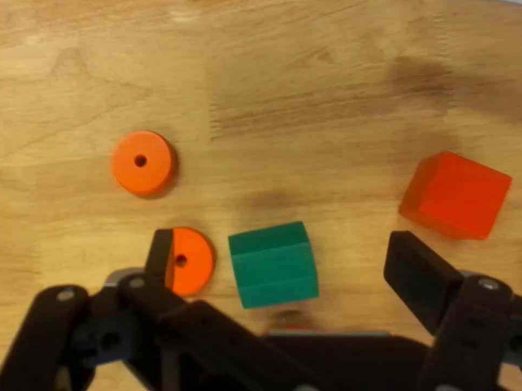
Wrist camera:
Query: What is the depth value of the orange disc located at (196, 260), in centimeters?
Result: 21.5
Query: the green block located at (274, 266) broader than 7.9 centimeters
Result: no
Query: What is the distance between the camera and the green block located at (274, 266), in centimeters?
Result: 18.6
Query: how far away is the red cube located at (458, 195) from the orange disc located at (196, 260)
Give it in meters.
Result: 0.131
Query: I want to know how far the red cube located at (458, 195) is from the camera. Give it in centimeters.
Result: 18.6
